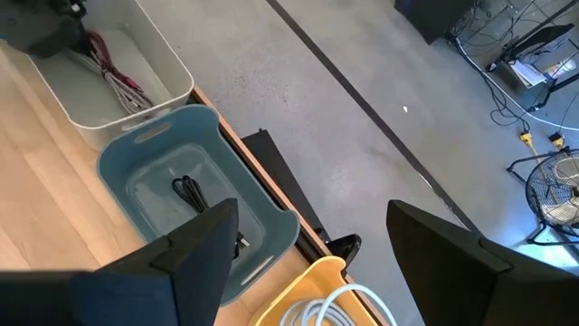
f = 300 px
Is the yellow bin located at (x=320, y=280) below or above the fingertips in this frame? Below
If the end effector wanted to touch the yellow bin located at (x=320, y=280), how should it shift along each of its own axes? Right by 3.1 centimeters, down by 22.3 centimeters, forward by 20.8 centimeters
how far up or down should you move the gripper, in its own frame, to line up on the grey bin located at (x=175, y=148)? Down by 6.4 centimeters
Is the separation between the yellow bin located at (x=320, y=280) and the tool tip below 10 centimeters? Nope
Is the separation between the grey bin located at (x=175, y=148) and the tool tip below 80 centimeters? Yep
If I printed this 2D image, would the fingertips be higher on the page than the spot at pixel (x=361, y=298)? Yep
